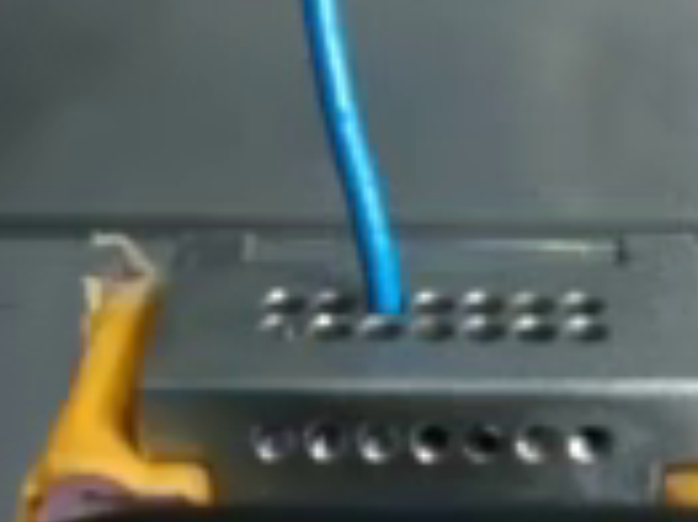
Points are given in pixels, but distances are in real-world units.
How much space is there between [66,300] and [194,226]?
3.2 cm

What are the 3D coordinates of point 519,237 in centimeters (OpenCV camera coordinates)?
(2.8, -0.4, 26.6)

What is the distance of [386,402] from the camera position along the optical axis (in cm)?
11.7

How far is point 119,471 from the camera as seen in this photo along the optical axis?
117 mm

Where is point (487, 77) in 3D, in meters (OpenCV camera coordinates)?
(0.023, -0.030, 0.263)

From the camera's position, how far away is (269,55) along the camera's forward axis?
277 mm

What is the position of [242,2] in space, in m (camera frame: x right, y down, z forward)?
(-0.018, -0.044, 0.277)

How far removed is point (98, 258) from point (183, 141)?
29 millimetres

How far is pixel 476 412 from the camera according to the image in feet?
0.382

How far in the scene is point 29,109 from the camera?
0.299m

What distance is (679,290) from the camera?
126 millimetres

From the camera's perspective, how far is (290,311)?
12.7 cm

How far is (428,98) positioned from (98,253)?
0.237 ft

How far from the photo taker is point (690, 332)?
12.0 centimetres

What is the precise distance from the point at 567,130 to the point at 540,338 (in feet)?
0.462

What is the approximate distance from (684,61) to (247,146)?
0.079 metres

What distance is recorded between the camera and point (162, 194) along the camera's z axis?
0.291 meters
